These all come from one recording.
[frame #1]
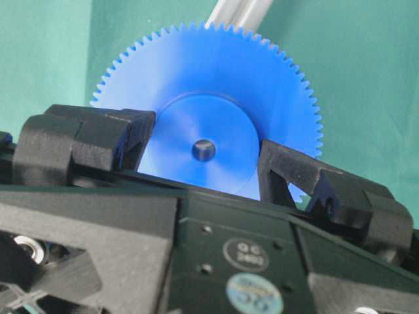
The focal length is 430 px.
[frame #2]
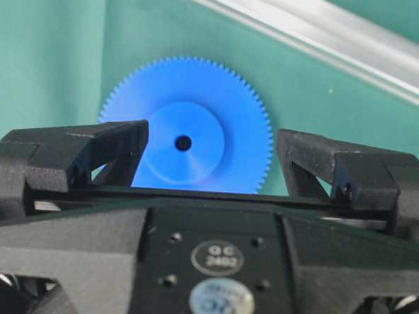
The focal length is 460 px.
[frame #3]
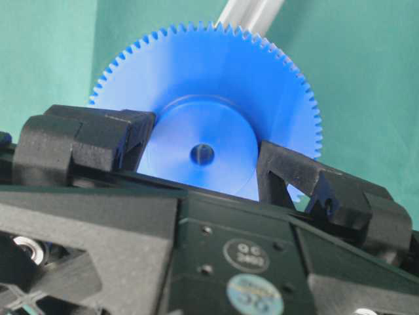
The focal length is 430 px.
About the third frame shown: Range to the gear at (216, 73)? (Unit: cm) 17.5
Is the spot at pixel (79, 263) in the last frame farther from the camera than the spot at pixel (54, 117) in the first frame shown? Nope.
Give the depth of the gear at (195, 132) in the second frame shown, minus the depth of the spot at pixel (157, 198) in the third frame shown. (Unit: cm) 18.7
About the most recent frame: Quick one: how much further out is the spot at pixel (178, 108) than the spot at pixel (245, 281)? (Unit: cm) 9.4
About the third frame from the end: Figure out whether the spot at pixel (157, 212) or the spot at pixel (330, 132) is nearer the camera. spot at pixel (157, 212)
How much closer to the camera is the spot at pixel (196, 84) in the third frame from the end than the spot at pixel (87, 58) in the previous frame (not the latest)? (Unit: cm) 12.2
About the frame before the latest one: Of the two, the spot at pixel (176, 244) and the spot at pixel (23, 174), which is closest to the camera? spot at pixel (176, 244)
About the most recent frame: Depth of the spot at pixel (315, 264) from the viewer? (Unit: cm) 9.3
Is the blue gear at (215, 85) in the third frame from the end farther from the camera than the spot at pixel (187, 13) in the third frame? Nope.
